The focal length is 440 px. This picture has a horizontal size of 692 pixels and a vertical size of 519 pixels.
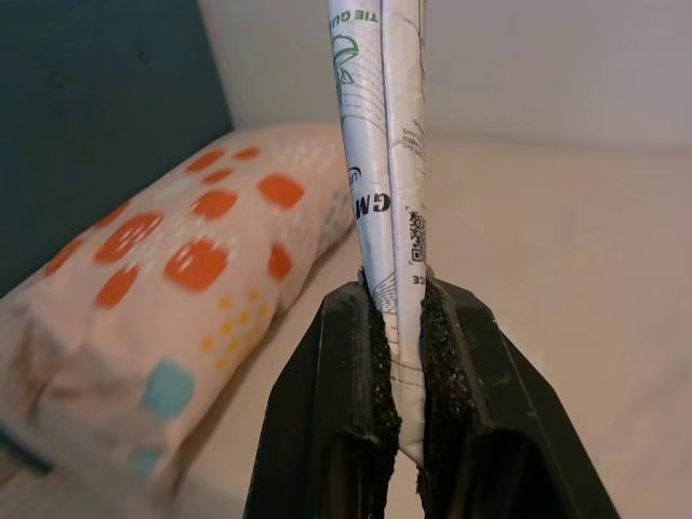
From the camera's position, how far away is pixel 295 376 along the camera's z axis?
0.069 m

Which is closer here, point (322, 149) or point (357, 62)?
point (357, 62)

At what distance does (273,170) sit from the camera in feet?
2.056

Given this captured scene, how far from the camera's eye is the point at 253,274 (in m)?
0.514

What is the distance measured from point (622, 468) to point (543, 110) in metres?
0.731

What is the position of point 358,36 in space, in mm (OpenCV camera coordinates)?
(3, -48, 94)

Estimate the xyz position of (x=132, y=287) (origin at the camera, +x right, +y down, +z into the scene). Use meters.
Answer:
(-0.237, 0.033, 0.486)

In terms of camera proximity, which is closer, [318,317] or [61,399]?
[318,317]

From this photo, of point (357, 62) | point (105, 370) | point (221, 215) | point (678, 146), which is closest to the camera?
point (357, 62)

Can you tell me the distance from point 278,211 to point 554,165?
0.582 m

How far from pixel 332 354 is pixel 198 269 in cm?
45.8

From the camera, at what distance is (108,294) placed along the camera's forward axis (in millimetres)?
489

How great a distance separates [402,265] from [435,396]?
0.082ft

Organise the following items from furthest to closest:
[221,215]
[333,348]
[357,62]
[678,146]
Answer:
[678,146] → [221,215] → [357,62] → [333,348]

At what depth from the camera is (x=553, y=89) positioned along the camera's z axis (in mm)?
879

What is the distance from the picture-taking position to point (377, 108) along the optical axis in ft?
0.302

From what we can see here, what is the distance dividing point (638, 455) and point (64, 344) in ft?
1.925

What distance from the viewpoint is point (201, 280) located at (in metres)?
0.487

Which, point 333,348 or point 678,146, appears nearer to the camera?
point 333,348

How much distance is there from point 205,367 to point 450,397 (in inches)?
16.87

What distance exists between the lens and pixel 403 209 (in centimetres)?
8.6

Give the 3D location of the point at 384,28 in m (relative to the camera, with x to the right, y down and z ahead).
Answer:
(0.008, -0.050, 0.094)

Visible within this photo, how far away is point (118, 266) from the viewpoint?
513 mm
